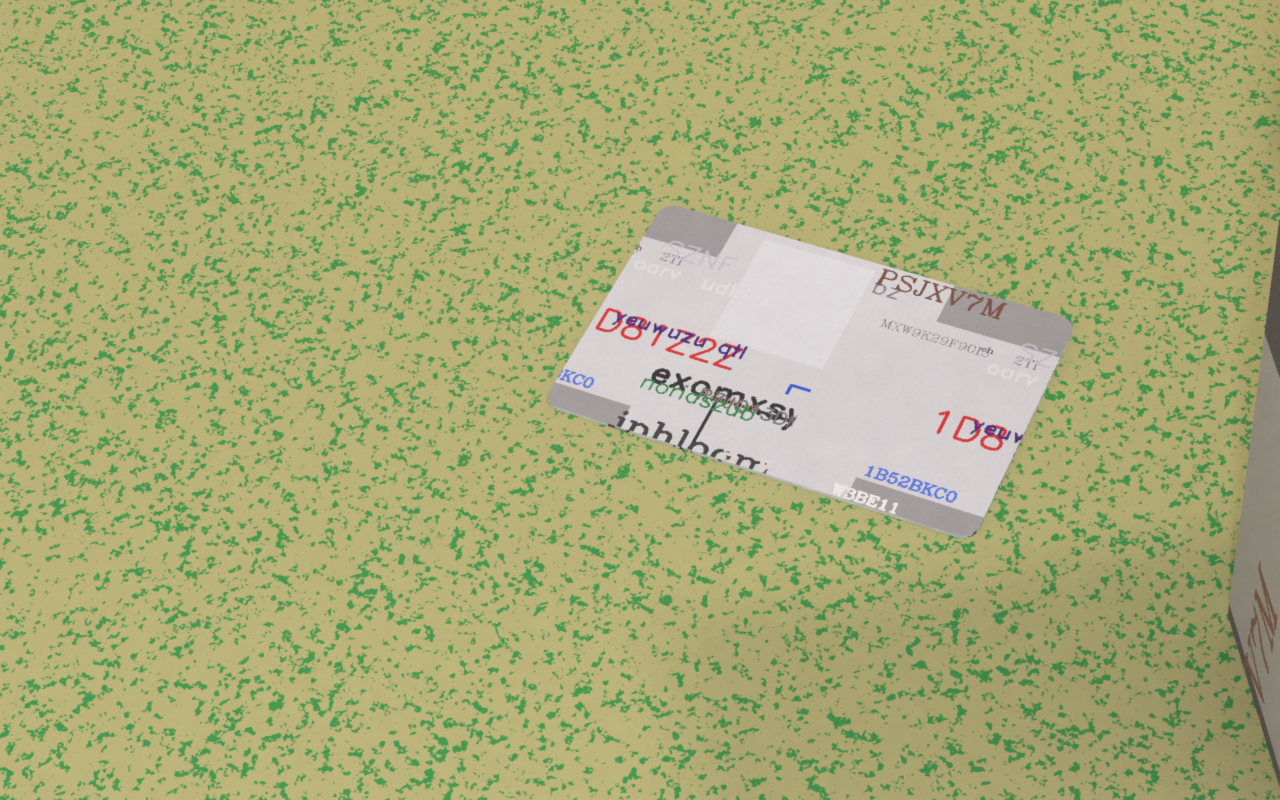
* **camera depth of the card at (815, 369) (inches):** 20
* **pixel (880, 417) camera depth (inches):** 20
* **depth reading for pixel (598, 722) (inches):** 18
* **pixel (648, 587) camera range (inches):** 19
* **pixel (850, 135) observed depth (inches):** 21
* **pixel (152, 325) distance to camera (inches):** 21
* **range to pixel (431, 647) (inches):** 19
